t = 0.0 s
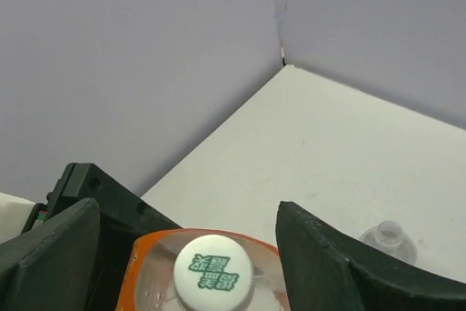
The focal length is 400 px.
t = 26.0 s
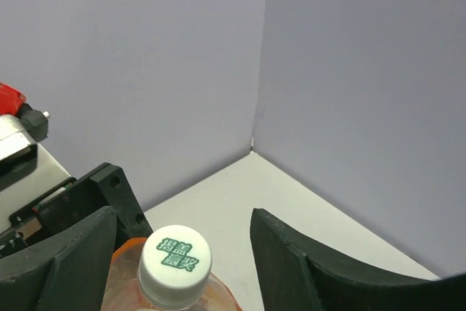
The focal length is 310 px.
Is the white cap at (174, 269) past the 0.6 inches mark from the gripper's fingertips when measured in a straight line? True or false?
True

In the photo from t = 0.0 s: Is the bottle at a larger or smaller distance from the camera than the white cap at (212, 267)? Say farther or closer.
Farther

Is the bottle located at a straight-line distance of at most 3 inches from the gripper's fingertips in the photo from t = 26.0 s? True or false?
True

